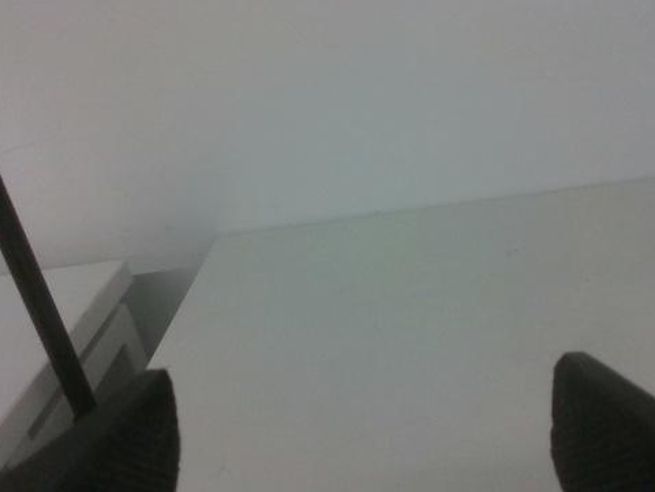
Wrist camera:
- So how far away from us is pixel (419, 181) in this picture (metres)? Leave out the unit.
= 0.630
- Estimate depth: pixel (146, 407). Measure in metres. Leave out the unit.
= 0.104
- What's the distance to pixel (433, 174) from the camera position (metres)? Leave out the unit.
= 0.626
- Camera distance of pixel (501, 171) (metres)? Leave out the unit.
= 0.618
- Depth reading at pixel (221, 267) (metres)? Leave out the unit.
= 0.617
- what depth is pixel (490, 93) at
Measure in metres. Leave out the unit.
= 0.585
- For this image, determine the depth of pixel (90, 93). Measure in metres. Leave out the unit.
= 0.615
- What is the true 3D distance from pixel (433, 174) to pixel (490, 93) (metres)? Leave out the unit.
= 0.095
